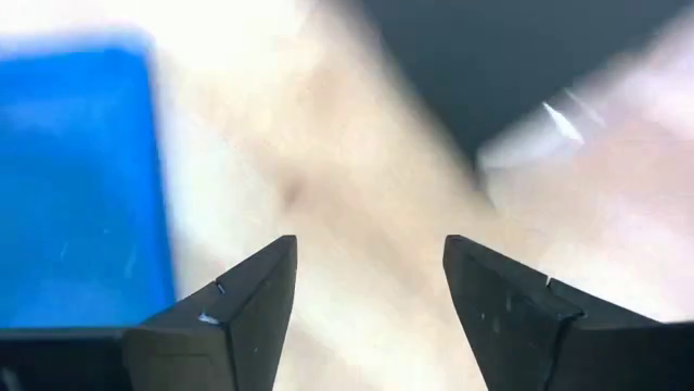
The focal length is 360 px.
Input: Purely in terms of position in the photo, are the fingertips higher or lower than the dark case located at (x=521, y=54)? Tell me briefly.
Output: In the photo, the fingertips appear lower than the dark case located at (x=521, y=54).
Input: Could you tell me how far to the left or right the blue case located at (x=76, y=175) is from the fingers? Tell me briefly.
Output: About 13.8 cm to the left, I think.
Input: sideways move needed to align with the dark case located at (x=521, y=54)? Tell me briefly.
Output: Around 5.0 cm to the right.
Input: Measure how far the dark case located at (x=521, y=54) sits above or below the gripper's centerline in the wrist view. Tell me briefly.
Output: Around 5.9 cm up, I think.
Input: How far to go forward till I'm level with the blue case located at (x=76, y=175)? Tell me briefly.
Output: Around 6.2 cm forward.
